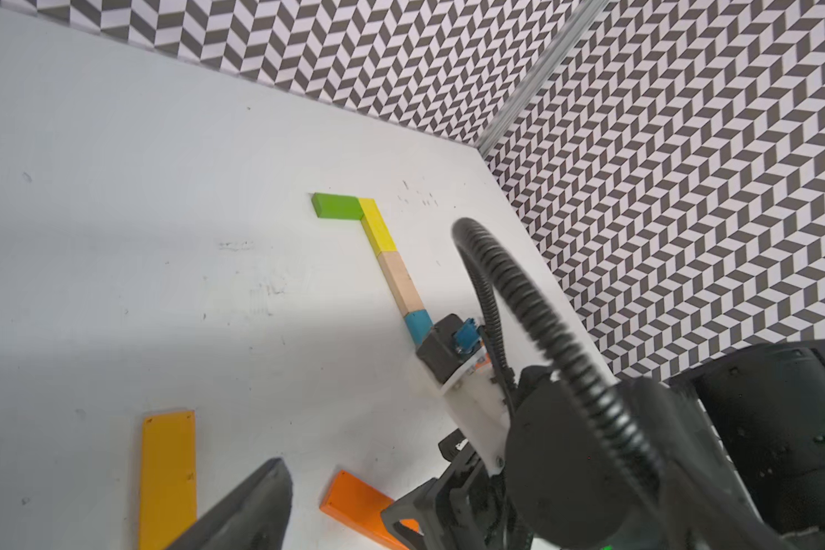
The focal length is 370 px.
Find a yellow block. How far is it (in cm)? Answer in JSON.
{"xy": [164, 514], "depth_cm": 24.2}
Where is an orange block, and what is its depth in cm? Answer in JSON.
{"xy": [354, 503], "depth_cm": 31.6}
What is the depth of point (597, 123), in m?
0.806
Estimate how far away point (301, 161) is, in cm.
52.9
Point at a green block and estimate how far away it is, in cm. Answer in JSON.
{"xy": [332, 206], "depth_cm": 49.4}
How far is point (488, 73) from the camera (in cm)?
82.7
